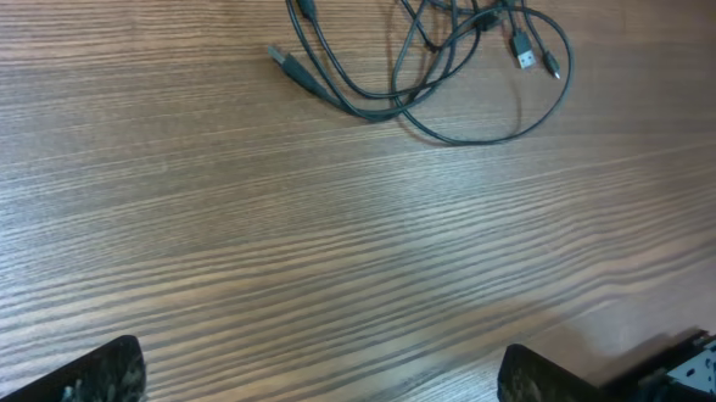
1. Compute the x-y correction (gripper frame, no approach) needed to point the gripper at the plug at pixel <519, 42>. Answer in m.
0.172 meters to the right, 0.061 meters up.
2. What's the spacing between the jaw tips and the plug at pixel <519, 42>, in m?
0.365 meters.
